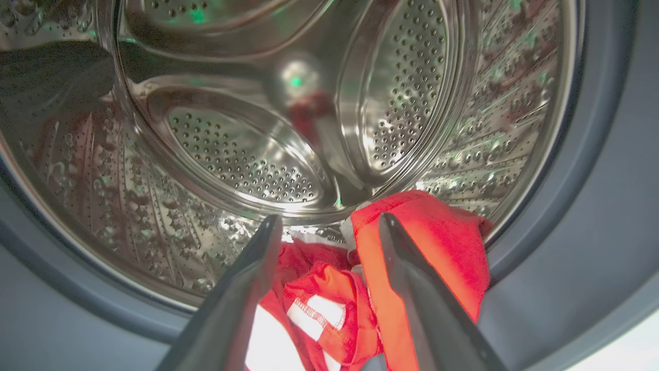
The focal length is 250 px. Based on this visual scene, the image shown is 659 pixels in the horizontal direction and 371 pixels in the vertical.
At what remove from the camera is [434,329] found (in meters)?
0.060

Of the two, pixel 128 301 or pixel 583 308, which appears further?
pixel 128 301

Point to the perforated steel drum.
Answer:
(247, 165)

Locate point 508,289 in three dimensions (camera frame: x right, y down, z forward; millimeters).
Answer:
(98, 49, 134)

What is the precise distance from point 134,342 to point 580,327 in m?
0.258

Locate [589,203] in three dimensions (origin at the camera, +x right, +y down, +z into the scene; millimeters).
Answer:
(110, 2, 101)

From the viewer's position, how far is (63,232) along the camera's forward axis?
173 millimetres

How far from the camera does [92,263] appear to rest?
7.17 inches

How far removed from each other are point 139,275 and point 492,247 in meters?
0.265

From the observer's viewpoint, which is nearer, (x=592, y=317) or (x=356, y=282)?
(x=592, y=317)

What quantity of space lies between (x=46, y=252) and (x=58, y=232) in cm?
2.2

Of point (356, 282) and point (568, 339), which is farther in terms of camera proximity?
point (356, 282)

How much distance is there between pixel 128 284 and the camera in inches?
7.65

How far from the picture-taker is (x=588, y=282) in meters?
0.102

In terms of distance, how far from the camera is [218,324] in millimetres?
61

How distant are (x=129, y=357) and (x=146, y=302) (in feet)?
0.139

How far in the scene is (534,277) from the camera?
123mm

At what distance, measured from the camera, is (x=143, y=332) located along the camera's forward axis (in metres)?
0.177
